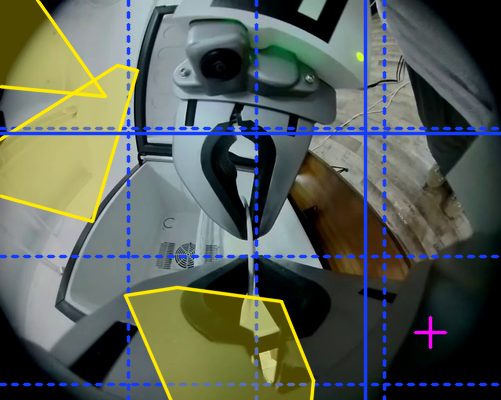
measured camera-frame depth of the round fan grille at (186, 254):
339 millimeters
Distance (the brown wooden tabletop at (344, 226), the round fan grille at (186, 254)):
446 millimeters
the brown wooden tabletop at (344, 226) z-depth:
206 millimeters
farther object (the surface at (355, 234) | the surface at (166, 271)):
the surface at (166, 271)
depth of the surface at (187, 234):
388 millimeters
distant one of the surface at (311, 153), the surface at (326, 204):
the surface at (311, 153)
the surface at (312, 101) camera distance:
68 millimeters
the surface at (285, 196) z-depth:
102 millimeters
